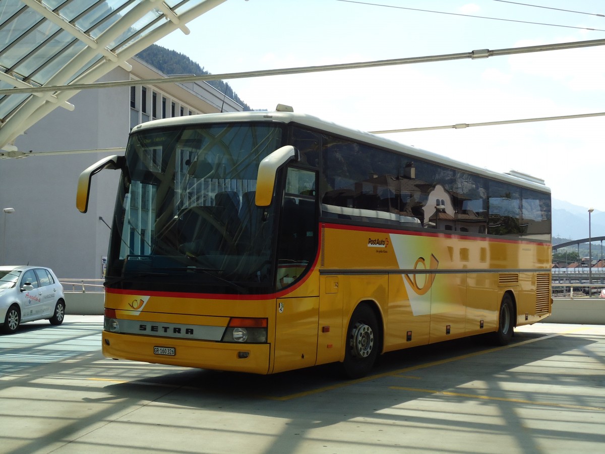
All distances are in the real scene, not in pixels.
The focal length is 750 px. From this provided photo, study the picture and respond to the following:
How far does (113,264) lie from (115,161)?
4.31ft

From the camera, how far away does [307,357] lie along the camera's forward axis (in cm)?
923

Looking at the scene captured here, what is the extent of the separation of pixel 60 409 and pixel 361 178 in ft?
16.6

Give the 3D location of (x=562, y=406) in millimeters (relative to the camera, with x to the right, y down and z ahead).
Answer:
(3025, 2092, 8695)

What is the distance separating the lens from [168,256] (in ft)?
29.4

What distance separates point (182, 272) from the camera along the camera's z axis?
8.83 meters

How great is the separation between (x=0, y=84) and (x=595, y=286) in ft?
68.7

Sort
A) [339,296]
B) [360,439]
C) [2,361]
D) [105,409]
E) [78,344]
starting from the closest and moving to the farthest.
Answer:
[360,439], [105,409], [339,296], [2,361], [78,344]

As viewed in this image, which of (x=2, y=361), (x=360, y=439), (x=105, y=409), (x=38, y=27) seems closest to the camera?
(x=360, y=439)

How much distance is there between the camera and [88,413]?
7.74 meters

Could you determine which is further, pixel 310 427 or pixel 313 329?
pixel 313 329

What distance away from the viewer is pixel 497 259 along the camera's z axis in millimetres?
15328

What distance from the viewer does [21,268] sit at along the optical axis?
19281 mm

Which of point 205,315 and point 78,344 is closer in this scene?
point 205,315

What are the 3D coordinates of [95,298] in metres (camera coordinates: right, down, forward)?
(-7.19, 2.47, 25.91)

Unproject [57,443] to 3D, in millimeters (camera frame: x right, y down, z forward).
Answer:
(-2093, 1848, 6375)

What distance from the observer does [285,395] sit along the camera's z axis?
30.4ft

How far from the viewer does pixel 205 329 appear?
8.67 meters

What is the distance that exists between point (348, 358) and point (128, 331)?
3027mm

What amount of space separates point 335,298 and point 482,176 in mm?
6337

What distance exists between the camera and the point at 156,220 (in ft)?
29.8

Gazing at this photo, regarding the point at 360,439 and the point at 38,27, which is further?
the point at 38,27

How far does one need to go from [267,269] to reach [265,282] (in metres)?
0.15
